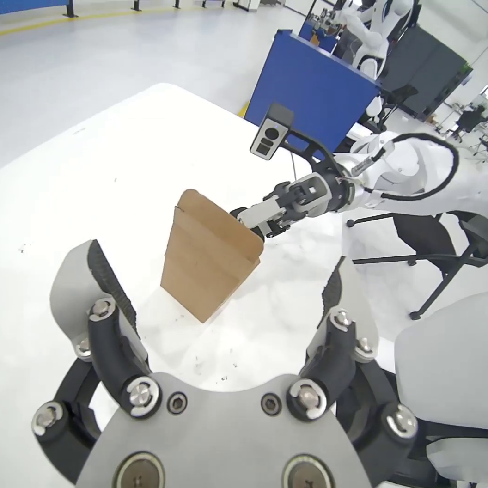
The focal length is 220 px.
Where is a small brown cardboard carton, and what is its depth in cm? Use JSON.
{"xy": [211, 253], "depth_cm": 19.2}
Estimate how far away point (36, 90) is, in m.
1.483
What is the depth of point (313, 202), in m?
0.257
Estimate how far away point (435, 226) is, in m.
1.277
